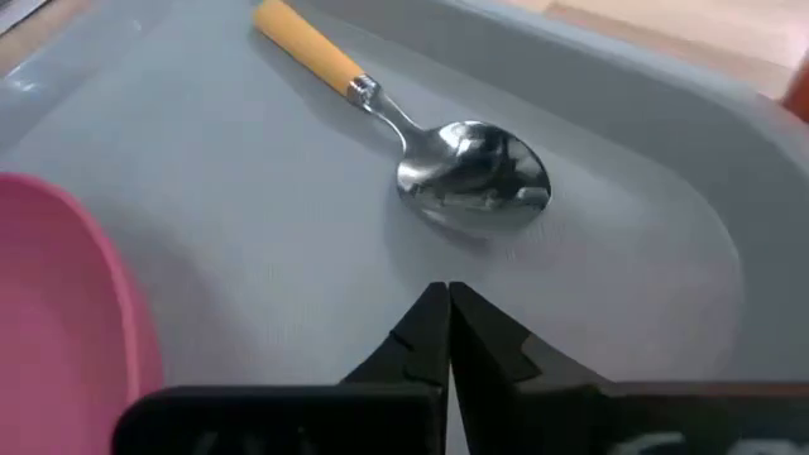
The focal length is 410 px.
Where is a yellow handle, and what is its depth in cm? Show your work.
Position in the image: (279, 23)
Opposite edges: (296, 57), (317, 31)
Span in the image = sqrt((317 - 296)^2 + (57 - 31)^2) = 33 px
Real span: about 1.6 cm
Depth = focal length * real span / span in the image = 410 * 1.6 / 33 = 19.9 cm
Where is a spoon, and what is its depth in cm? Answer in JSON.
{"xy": [473, 181], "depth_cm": 13.7}
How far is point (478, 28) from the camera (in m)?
0.160
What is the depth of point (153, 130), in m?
0.207
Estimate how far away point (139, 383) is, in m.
0.104
